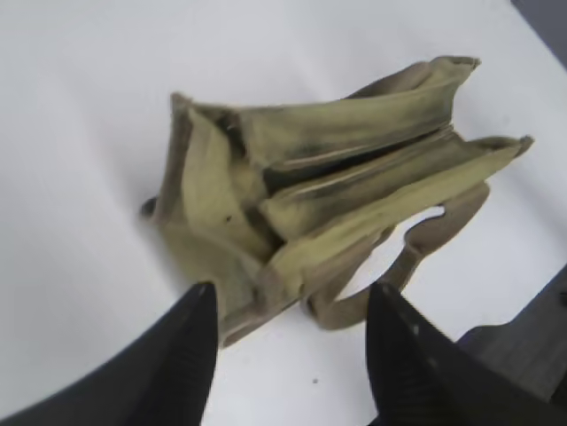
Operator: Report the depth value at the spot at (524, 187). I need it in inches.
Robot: 22 inches
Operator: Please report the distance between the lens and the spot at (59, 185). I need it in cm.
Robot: 38 centimetres
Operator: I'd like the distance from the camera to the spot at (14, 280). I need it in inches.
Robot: 14 inches
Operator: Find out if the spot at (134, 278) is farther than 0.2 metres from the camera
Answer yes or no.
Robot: yes
